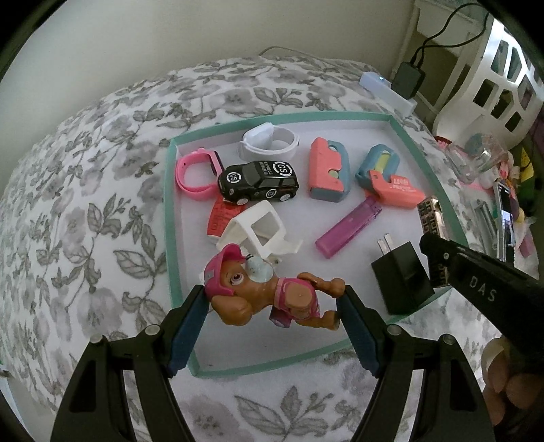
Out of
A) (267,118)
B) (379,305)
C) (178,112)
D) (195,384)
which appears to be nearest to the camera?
(195,384)

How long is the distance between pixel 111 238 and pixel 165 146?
13.2 cm

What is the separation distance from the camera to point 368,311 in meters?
0.082

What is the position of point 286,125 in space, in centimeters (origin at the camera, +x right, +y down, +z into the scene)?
(1.8, -12.6, 22.1)

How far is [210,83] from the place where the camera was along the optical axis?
28.8 centimetres

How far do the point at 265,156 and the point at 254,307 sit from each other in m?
0.135

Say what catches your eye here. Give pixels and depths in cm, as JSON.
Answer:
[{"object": "teal tray", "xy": [442, 190], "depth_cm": 18.2}]

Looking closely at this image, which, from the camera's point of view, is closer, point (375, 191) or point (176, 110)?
point (375, 191)

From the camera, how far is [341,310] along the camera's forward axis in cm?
10.1

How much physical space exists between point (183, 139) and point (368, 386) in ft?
1.012

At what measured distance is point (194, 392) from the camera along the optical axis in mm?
132

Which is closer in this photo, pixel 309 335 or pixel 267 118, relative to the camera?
pixel 309 335

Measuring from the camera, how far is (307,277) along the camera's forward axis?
4.29 inches

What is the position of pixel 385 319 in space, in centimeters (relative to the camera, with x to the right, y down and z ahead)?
(10.1, 7.6, 15.5)

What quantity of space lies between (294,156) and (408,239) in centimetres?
15.3

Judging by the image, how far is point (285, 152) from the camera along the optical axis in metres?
0.186

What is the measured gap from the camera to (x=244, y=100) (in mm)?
262

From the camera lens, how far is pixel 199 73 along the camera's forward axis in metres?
0.309
